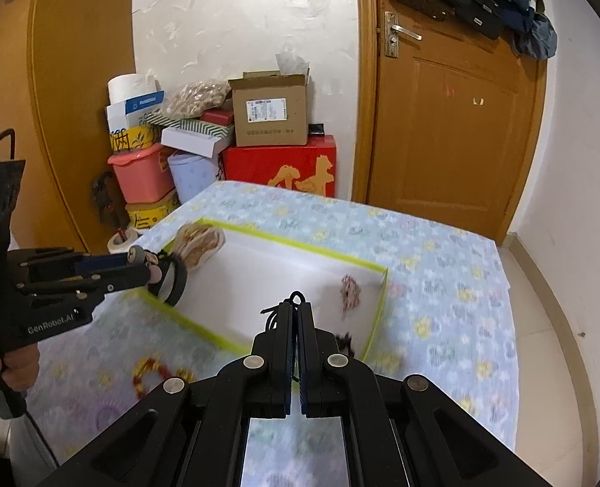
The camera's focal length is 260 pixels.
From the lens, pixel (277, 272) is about 331 millimeters away.
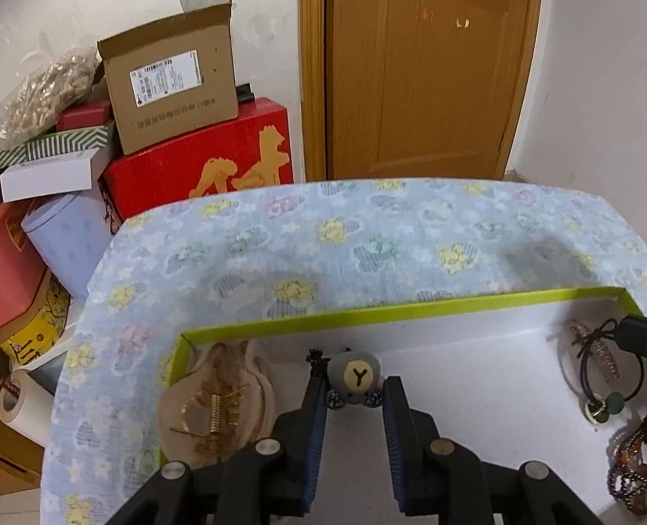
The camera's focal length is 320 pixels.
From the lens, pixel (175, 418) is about 94 millimeters away.
